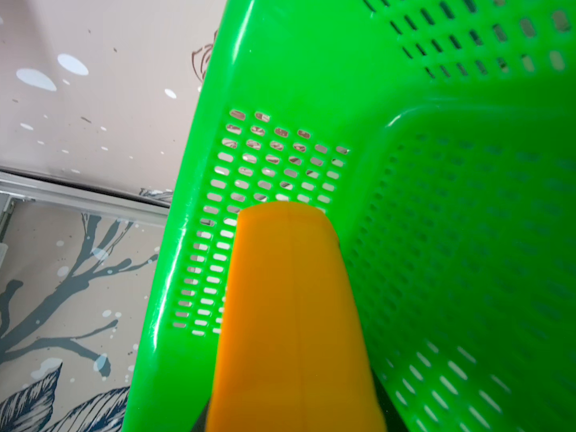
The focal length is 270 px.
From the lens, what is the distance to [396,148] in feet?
0.452

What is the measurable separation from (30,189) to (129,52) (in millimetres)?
458

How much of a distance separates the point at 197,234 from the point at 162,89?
0.178 metres

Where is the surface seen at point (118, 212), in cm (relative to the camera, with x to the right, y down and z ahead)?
(-36.3, -0.8, 58.8)

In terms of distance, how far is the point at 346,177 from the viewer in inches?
5.97

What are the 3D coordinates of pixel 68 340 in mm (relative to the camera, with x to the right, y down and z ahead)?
(-426, 225, 539)

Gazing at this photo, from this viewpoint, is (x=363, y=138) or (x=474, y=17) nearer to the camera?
(x=474, y=17)

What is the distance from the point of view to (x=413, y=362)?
110 mm

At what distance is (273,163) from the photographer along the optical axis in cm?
14.2

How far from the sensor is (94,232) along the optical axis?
22.78 inches

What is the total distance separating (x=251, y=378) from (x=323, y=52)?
0.115 meters

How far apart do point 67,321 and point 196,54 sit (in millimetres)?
579

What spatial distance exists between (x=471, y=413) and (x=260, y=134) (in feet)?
0.435

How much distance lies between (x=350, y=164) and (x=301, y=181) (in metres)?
0.028

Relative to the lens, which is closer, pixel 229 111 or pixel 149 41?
pixel 229 111

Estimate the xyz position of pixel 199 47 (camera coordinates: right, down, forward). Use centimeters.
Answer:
(-6.7, -11.9, 20.4)

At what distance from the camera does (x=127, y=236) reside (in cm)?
60.6

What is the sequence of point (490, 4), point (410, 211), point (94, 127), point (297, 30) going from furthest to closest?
point (94, 127)
point (410, 211)
point (297, 30)
point (490, 4)

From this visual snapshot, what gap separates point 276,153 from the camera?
140 mm

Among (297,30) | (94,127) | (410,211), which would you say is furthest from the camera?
(94,127)

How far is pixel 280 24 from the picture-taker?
105mm

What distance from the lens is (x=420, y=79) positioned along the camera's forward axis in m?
0.118

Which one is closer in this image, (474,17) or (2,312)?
(474,17)
